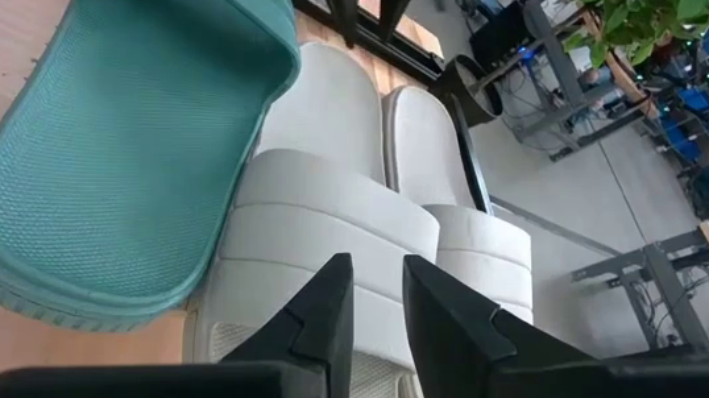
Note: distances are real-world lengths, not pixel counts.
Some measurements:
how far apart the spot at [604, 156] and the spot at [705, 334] 2323 mm.
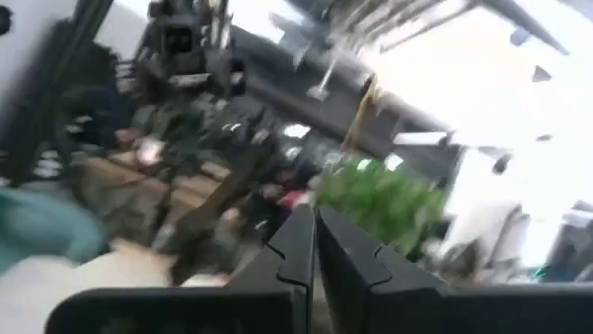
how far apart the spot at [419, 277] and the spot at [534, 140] 4344 mm.
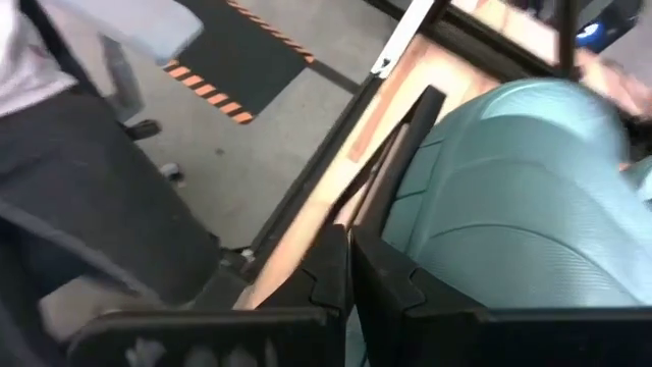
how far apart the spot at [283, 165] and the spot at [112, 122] 769 mm.
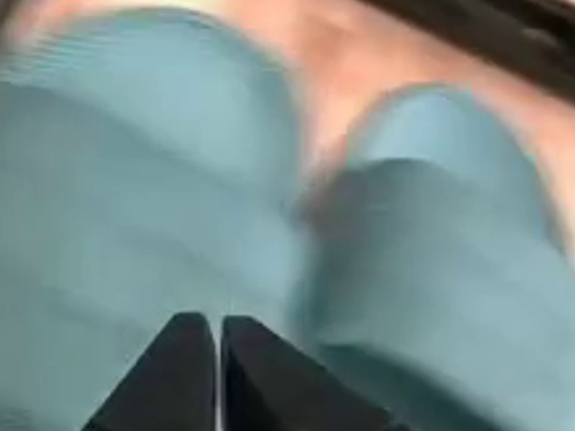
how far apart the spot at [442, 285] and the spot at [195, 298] 66 mm.
